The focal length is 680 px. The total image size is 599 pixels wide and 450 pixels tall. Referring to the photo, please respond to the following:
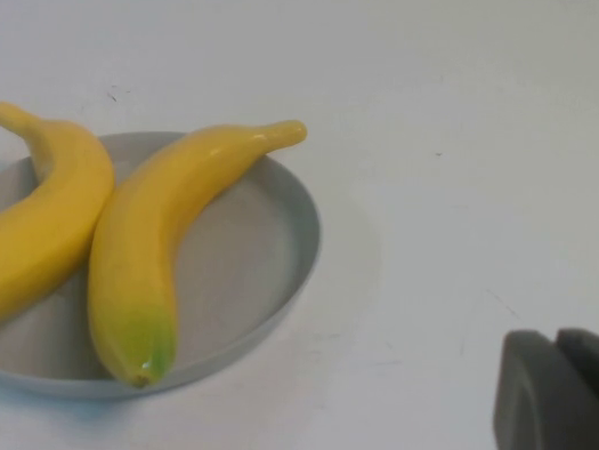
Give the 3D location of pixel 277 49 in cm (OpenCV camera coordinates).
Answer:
(-1.7, -13.3, 52.9)

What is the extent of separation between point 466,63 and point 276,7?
17.5 cm

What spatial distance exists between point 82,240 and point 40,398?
0.068 metres

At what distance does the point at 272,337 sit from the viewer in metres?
0.301

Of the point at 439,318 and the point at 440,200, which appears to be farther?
the point at 440,200

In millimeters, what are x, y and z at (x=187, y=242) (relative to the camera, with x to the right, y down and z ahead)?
(-57, 9, 348)

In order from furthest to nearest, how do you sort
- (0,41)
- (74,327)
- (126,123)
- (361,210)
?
(0,41)
(126,123)
(361,210)
(74,327)

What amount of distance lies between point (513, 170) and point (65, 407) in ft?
0.912

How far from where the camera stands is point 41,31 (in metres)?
0.541

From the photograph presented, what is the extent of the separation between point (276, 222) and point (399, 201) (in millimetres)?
72

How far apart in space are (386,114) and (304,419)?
0.810 ft

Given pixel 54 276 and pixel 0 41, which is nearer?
pixel 54 276

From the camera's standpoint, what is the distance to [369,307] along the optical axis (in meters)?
0.318

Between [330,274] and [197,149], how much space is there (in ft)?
0.306

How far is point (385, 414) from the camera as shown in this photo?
27.3cm

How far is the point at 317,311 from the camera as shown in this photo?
31.5 cm

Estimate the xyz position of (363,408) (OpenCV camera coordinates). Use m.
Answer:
(0.026, 0.074, 0.274)

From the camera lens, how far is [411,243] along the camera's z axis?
0.354m

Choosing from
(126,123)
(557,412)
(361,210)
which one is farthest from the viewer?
(126,123)

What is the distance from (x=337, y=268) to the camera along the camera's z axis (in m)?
0.337

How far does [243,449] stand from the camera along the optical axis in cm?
25.8

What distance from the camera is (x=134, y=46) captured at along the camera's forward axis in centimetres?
52.7
